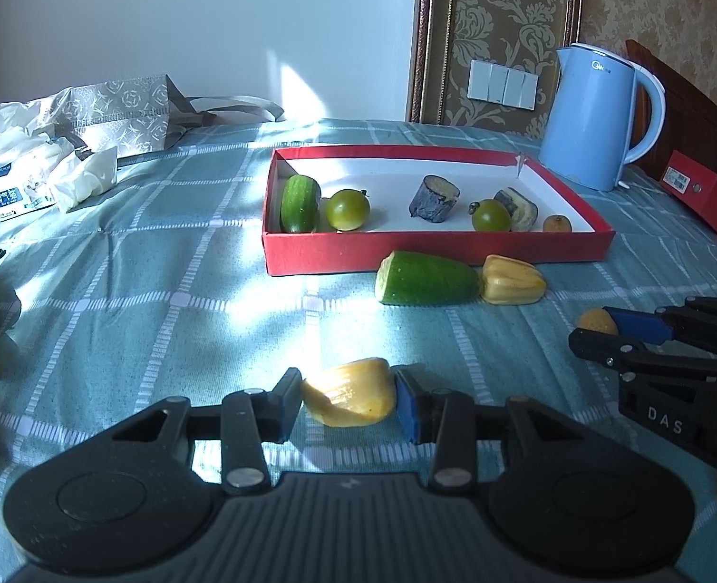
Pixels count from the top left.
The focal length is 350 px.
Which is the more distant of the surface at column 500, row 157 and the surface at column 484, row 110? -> The surface at column 484, row 110.
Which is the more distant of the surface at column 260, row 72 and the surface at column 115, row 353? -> The surface at column 260, row 72.
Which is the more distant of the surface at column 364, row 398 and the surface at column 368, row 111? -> The surface at column 368, row 111.
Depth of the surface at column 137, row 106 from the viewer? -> Around 39.3cm.
